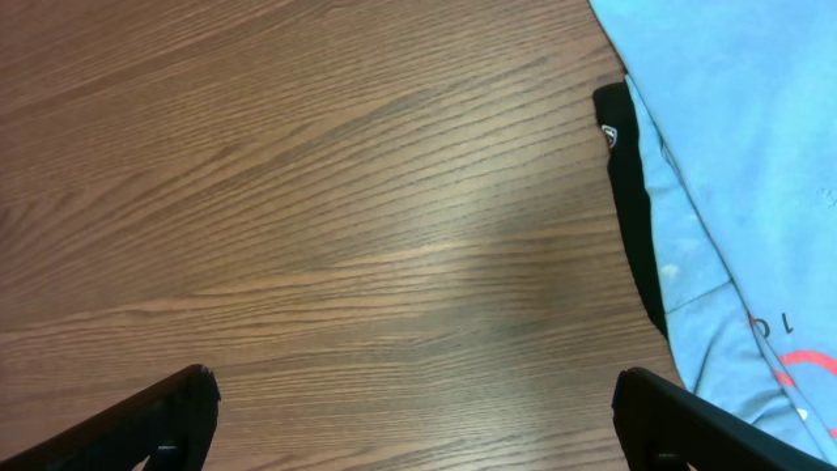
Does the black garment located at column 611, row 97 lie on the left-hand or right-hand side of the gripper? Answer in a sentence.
I'm going with right.
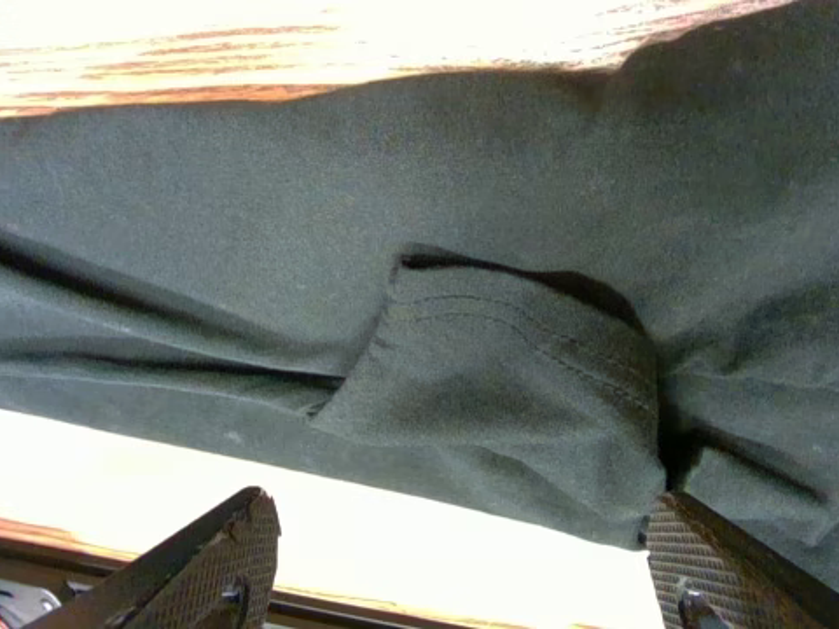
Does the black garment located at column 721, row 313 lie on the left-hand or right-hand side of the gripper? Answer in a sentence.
I'm going with right.
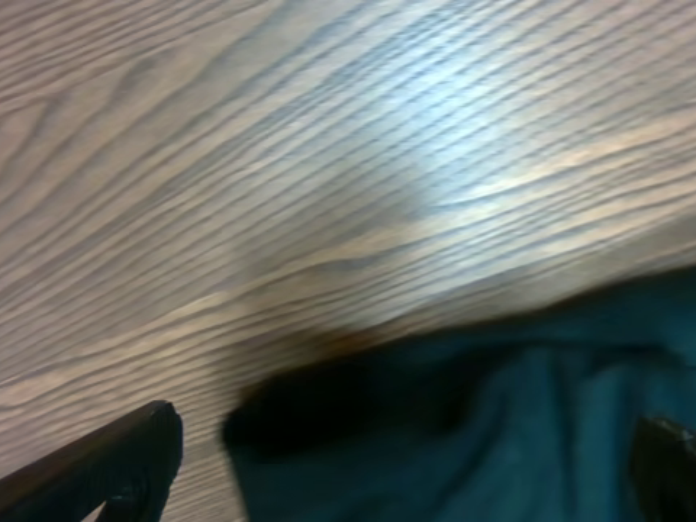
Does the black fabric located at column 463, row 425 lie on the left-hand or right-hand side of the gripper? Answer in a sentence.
I'm going with right.
